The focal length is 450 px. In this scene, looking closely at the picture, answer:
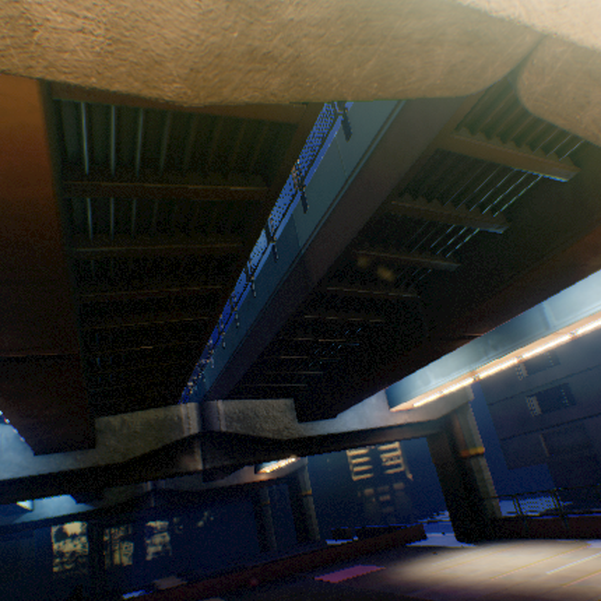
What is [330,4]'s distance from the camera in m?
3.35

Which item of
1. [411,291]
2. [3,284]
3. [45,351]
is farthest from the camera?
[411,291]

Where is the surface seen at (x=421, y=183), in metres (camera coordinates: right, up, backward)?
(2.47, 2.30, -9.49)

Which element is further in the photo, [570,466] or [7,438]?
[570,466]

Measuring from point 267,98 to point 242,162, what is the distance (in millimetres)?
4296

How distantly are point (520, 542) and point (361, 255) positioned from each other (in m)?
18.4

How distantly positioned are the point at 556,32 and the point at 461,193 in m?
7.38

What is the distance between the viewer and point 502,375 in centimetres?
3593

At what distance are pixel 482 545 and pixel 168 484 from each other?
3005cm

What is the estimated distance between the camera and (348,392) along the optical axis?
57.8 feet

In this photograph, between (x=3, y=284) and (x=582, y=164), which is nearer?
(x=3, y=284)

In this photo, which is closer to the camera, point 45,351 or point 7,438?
point 45,351

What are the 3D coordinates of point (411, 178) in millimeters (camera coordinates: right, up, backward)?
(2077, 2207, -8680)

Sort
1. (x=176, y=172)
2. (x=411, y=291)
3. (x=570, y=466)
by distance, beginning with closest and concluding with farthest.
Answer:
(x=176, y=172) → (x=411, y=291) → (x=570, y=466)

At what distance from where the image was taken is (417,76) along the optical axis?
14.6 ft

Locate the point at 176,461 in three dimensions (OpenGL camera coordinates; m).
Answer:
(-5.68, -7.51, -19.82)

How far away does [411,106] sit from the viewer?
8427mm

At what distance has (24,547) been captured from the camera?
64525 millimetres

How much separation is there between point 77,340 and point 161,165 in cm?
379

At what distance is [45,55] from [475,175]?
831 centimetres

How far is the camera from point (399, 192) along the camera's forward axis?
899cm

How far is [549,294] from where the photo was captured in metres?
11.6

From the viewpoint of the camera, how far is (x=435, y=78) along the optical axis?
15.1ft
